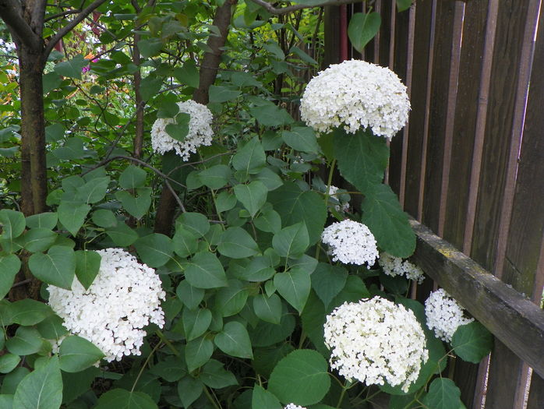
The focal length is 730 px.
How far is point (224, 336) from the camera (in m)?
1.00
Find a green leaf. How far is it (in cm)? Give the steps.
Location: (388, 222)
Edges: (372, 190), (405, 257)
Span in pixels = √((405 - 372)² + (257 - 190)²) = 75 px
Real span ≈ 12.5 cm
Depth = focal length · real span / span in pixels = 730 · 12.5 / 75 = 121.7 cm
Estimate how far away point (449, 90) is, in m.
1.14
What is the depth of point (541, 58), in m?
0.93
